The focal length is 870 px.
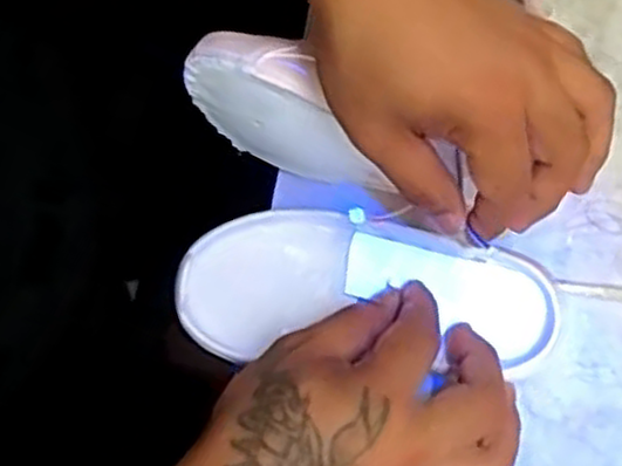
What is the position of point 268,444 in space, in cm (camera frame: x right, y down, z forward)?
(-1.7, 8.6, 35.7)

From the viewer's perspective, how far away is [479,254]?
17.25 inches

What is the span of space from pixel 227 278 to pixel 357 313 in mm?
67

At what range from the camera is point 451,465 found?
38.7 cm

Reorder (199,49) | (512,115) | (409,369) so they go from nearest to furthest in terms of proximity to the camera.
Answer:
1. (512,115)
2. (409,369)
3. (199,49)

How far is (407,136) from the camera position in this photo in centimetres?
36.2

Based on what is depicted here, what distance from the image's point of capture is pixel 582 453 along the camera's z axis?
44.2 centimetres

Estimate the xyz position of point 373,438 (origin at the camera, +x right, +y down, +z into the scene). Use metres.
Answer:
(0.025, 0.083, 0.354)

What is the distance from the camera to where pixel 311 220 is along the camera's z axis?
0.45m

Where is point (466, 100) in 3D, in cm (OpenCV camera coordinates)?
(6.0, -5.1, 33.4)

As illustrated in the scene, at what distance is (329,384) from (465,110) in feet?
0.41

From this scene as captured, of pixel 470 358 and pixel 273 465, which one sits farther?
pixel 470 358

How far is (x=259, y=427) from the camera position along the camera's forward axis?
1.191ft

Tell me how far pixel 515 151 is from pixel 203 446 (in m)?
0.18

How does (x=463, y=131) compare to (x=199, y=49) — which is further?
(x=199, y=49)

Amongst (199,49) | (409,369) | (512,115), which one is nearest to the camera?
(512,115)

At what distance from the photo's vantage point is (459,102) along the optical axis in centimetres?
33.5

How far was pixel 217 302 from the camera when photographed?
0.43 meters

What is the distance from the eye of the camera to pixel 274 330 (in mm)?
432

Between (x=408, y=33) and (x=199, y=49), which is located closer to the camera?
(x=408, y=33)

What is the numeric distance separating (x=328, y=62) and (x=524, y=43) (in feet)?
0.26

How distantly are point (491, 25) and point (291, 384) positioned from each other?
0.17 m
